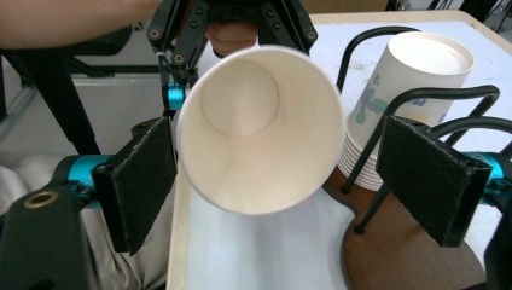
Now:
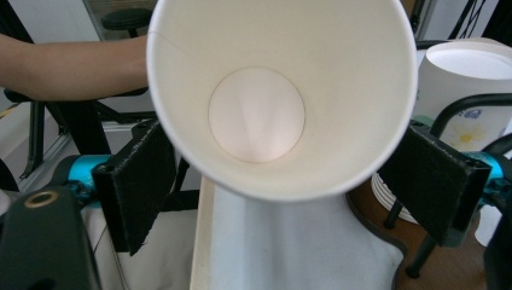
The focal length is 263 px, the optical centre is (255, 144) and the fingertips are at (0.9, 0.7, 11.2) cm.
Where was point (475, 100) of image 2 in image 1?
[419, 93]
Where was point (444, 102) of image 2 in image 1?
[398, 90]
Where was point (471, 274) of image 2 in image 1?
[405, 230]
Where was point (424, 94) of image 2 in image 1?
[383, 81]
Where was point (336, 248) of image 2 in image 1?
[300, 209]
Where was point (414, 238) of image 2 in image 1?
[364, 201]
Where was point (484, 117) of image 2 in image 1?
[428, 106]
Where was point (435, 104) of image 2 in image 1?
[390, 91]
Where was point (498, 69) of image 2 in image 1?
[446, 63]
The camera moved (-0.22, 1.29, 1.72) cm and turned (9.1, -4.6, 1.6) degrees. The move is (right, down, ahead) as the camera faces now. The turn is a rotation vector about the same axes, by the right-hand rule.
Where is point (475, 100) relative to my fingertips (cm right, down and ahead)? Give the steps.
Same point in image 1: (419, 93)
Lens distortion: small
Without the rotation = (419, 93) rotated by (-9.1, 4.6, -1.6) degrees = (445, 129)
Parallax in x = 445 − 475 = -30 px
Pixels from centre = 445 − 255 = 190 px
Depth = (focal length × move right − pixels from centre × move ahead) / parallax = (263 × (-0.22) − 190 × 1.72) / (-30) = (-57.86 − 326.8) / (-30) = -384.66 / (-30) = 12.8 cm
Right of the camera = (x − centre x) × depth / focal length = (475 − 255) × 12.8 / 263 = 10.7 cm
Down from the camera = (y − centre y) × depth / focal length = (100 − 144) × 12.8 / 263 = -2.1 cm
Offset = (right, down, depth) − fingertips = (10.7, -2.1, 12.8) − (0.9, 0.7, 11.2) = (9.8, -2.8, 1.6) cm
Is that point where the fingertips would close? no
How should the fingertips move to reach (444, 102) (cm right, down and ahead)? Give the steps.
Same point in image 1: (398, 90)
Lens distortion: small
Without the rotation = (398, 90) rotated by (-9.1, 4.6, -1.6) degrees = (422, 127)
Parallax in y = 127 − 102 = 25 px
Pixels from centre = 127 − 144 = -17 px
Depth = (focal length × move down − pixels from centre × move ahead) / parallax = (263 × 1.29 − (-17) × 1.72) / 25 = (339.27 − (-29.24)) / 25 = 368.51 / 25 = 14.7 cm
Right of the camera = (x − centre x) × depth / focal length = (444 − 255) × 14.7 / 263 = 10.6 cm
Down from the camera = (y − centre y) × depth / focal length = (102 − 144) × 14.7 / 263 = -2.3 cm
Offset = (right, down, depth) − fingertips = (10.6, -2.3, 14.7) − (0.9, 0.7, 11.2) = (9.7, -3.0, 3.5) cm
Is that point where the fingertips would close? no
